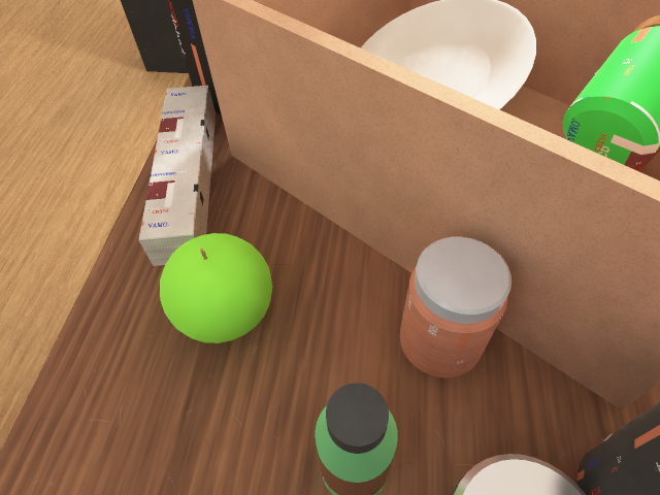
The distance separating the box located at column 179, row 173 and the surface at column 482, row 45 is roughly 29 centimetres.
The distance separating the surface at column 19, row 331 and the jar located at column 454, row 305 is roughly 149 centimetres.
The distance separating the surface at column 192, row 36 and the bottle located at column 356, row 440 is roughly 41 centimetres.
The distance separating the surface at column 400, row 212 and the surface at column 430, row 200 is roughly 4 centimetres.
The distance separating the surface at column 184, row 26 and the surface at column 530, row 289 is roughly 40 centimetres.
